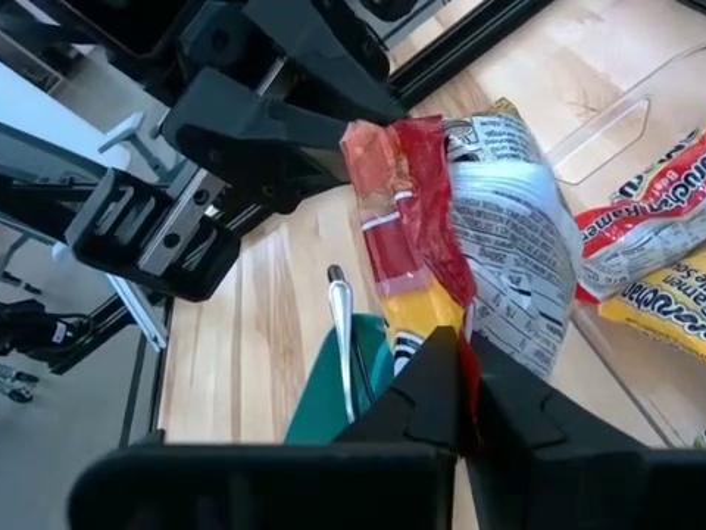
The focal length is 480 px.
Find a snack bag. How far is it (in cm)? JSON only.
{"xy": [675, 200], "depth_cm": 24.5}
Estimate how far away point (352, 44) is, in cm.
18.3
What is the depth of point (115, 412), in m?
2.272
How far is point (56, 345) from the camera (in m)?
0.763
